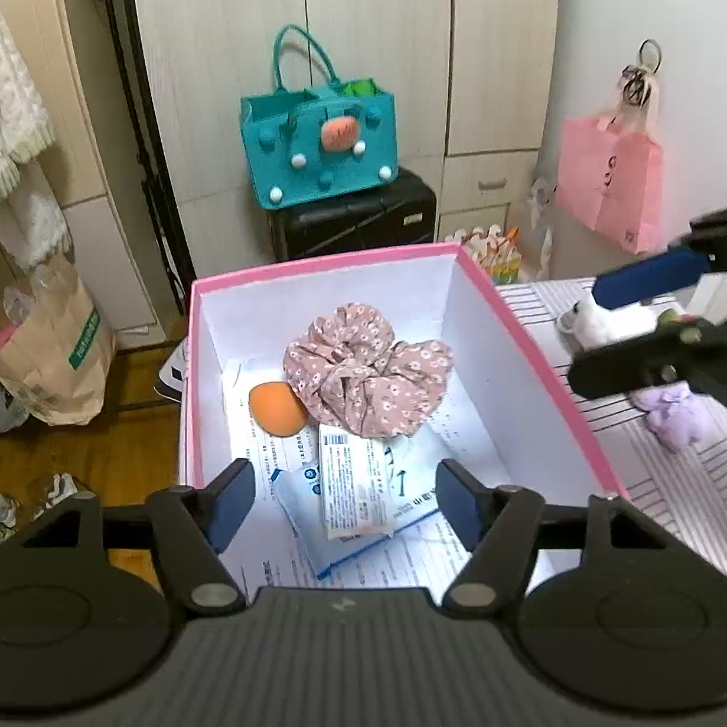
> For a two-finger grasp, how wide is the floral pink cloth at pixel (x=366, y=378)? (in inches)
4.0in
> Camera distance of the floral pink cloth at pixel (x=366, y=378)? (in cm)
27.1cm
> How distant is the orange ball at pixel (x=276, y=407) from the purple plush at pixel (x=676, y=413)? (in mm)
333mm
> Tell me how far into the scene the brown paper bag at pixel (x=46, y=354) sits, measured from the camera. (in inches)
30.9in
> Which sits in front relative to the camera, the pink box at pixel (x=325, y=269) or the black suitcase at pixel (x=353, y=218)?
the pink box
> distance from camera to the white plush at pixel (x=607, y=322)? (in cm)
33.1cm
